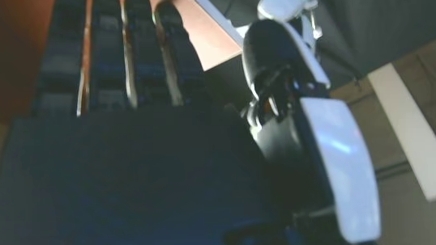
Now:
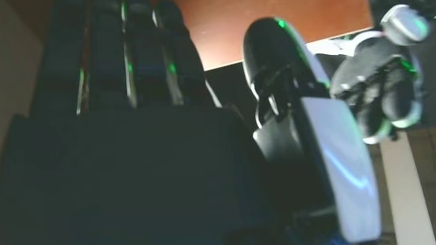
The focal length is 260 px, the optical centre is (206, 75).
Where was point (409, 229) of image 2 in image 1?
[420, 152]
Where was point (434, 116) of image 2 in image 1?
[401, 45]
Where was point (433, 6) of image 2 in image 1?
out of view
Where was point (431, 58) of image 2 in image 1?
out of view
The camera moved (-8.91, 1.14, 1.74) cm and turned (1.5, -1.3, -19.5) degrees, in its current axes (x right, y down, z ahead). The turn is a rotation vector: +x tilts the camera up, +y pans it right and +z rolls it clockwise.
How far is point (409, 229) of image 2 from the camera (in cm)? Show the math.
In image 1: (420, 152)
Lens distortion: too large to triangulate
Depth ≈ 123.3 cm
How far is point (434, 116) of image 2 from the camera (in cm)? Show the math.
In image 1: (401, 45)
Lens distortion: too large to triangulate
Depth ≈ 85.0 cm
